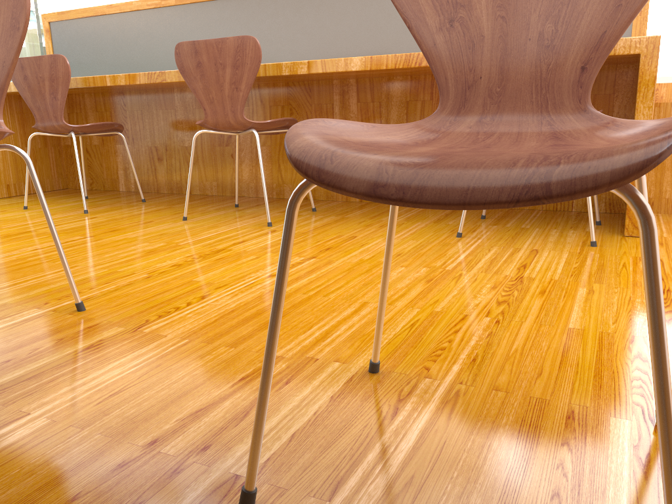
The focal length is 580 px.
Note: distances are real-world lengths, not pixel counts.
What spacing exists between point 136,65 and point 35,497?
117 inches

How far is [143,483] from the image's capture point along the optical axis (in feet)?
2.18

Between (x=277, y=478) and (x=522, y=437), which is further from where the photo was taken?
(x=522, y=437)

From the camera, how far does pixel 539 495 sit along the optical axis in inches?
24.7

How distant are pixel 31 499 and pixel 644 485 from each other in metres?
0.67

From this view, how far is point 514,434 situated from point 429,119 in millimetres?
421

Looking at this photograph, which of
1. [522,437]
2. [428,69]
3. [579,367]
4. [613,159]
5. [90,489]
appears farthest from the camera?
[428,69]

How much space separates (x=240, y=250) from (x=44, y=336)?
0.76 m

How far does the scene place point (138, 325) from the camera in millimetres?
1178

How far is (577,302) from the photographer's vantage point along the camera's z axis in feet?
4.08

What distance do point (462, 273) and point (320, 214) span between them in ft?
3.36

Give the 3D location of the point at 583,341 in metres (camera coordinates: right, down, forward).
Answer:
(0.44, 0.16, 1.04)

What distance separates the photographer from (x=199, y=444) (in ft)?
2.43

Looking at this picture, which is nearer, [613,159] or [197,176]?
[613,159]

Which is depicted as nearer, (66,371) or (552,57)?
(552,57)

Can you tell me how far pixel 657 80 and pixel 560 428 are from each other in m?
4.39

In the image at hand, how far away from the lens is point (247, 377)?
93 centimetres

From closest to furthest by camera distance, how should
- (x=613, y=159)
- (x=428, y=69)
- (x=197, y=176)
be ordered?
(x=613, y=159), (x=428, y=69), (x=197, y=176)

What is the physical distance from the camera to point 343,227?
2139 millimetres

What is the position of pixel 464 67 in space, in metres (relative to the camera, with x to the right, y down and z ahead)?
(0.16, -0.23, 0.74)

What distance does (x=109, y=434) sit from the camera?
77 cm

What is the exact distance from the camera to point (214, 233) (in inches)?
82.3

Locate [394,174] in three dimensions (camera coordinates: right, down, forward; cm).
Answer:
(5, -7, 49)
